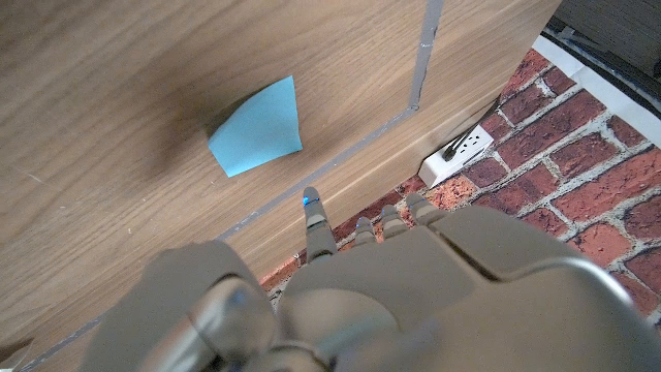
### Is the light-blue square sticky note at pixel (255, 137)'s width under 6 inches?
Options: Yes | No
Yes

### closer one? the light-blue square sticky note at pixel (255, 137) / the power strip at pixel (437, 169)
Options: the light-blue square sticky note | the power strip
the light-blue square sticky note

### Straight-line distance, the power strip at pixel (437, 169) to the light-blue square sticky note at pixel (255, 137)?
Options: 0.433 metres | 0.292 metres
0.433 metres

